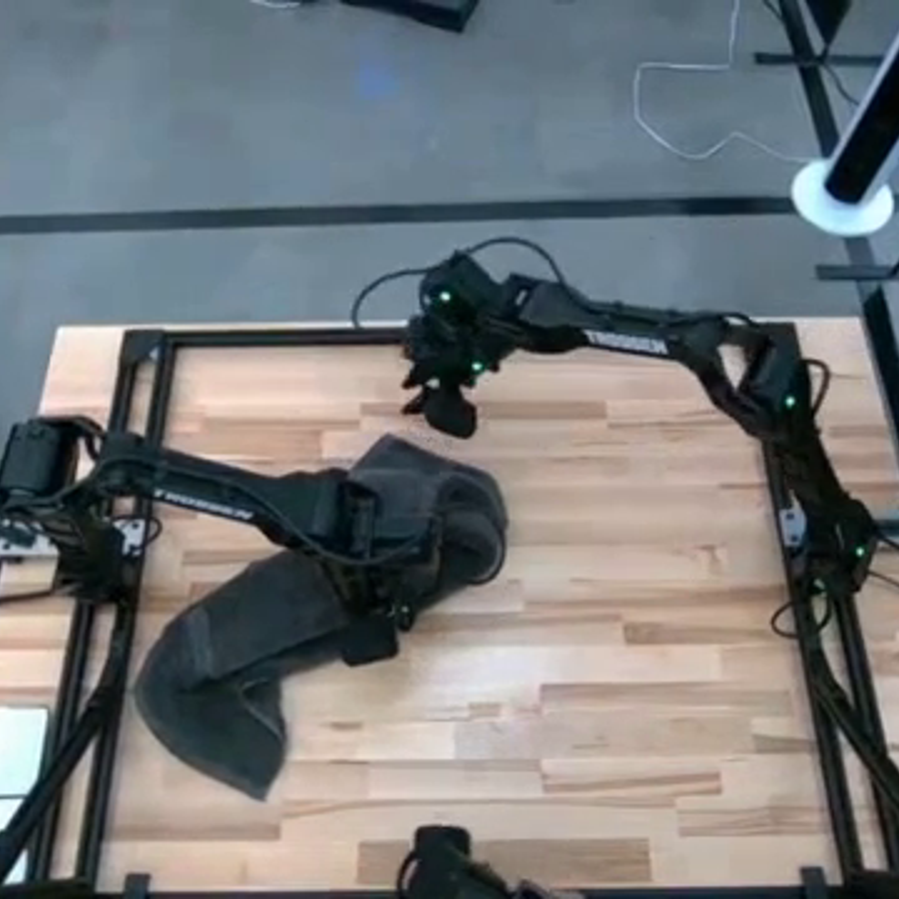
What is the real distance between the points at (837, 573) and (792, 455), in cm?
19.2
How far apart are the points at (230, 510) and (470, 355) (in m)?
0.36
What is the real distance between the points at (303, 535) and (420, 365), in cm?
29.0
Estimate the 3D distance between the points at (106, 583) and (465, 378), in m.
0.49
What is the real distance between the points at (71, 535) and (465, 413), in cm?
45.4
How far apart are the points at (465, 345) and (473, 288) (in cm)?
7.8
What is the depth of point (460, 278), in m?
0.89
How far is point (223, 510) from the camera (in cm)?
71.7
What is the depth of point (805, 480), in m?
0.84
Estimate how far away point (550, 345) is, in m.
0.86
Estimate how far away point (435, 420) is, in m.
0.94
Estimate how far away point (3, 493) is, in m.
0.68
